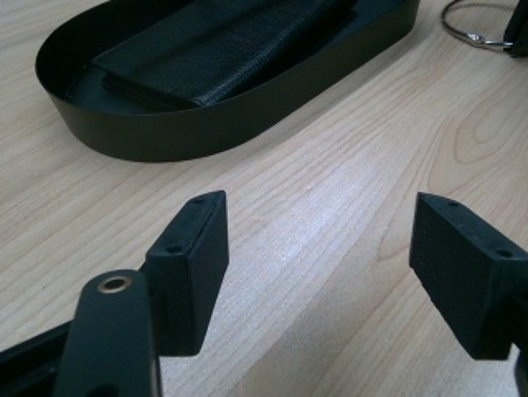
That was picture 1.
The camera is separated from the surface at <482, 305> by 6.8 cm.
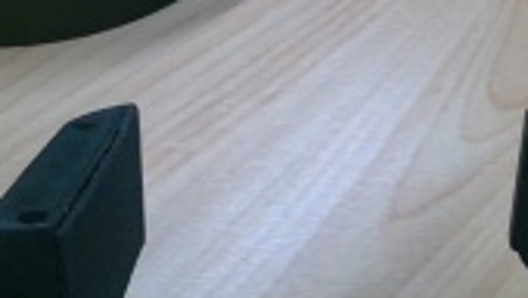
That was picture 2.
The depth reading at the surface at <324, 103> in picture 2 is 17.6 cm.
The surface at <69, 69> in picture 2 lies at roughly 18.5 cm from the camera.
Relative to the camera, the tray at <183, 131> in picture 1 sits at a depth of 17.7 cm.
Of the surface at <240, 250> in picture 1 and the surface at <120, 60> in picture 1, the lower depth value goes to the surface at <240, 250> in picture 1.
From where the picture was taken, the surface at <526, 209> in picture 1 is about 15.7 cm away.
